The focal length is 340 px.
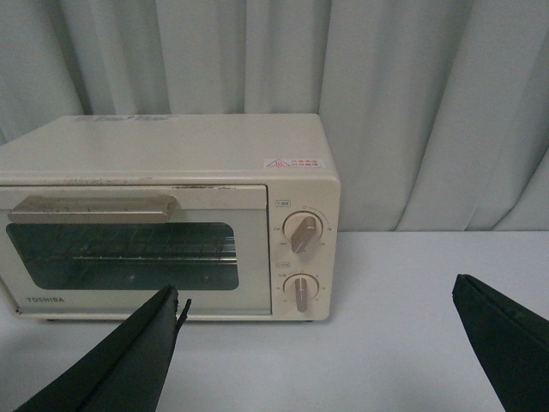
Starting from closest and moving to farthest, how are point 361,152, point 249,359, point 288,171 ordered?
point 288,171, point 249,359, point 361,152

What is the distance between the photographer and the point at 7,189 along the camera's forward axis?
0.293 metres

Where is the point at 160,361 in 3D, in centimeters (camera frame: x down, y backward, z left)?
(3.9, -8.7, 2.9)

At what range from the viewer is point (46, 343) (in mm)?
388

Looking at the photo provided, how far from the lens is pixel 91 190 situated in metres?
0.293

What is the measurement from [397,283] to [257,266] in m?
0.232

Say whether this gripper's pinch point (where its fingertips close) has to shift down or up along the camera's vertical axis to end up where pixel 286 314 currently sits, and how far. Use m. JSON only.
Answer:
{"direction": "down", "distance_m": 0.092}

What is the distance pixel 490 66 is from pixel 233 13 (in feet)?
1.008

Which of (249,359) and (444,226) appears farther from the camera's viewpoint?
(444,226)

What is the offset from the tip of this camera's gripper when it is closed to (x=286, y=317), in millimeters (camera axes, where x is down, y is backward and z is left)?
(95, -275, -5)

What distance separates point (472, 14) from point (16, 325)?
2.102 feet

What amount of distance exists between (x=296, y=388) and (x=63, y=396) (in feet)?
1.054

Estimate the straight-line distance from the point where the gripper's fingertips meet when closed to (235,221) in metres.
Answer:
0.215

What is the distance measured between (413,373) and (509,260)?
0.907ft

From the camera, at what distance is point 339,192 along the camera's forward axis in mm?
293

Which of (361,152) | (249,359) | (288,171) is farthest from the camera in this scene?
(361,152)

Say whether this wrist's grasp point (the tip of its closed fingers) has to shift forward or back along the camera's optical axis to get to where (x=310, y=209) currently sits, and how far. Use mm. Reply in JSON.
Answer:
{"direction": "forward", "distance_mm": 202}

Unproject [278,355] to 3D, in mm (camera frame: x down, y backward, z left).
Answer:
(160, -374, -4)

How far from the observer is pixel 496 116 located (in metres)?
0.430

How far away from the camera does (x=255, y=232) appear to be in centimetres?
31.8

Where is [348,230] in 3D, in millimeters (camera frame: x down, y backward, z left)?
(34, -576, -124)

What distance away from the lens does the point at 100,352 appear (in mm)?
72

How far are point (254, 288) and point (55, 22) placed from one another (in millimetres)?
399

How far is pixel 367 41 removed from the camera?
0.400 m

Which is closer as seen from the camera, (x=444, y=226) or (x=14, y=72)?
(x=14, y=72)

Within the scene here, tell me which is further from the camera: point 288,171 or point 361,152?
point 361,152

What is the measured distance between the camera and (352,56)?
409mm
